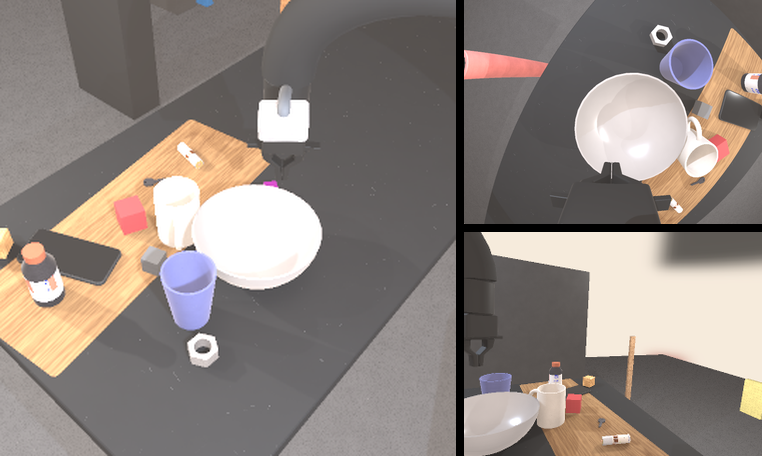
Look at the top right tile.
From the camera's point of view, which is nearer: the nut at (664, 32) or the battery at (676, 206)?
Answer: The nut, it seems.
How much is the distance from the nut at (664, 32) to the cup at (688, 64)?
Answer: The distance is about 80 mm.
Let me know the depth of the mug at (700, 155).
Answer: It's about 307 mm away.
